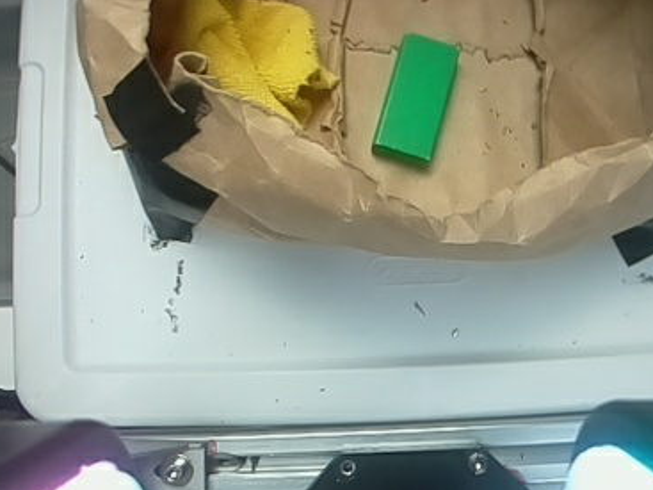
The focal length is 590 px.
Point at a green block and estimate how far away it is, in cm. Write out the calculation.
Location: (417, 97)
Edge pixels: (400, 158), (434, 42)
Size in the image = sqrt((434 - 400)^2 + (158 - 42)^2) = 121 px
True size: about 6.2 cm
Distance from the camera = focal length * true size / size in the image = 590 * 6.2 / 121 = 30.2 cm
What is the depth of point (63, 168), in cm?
30.0
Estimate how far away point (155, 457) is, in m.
0.279
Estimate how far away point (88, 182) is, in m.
0.299
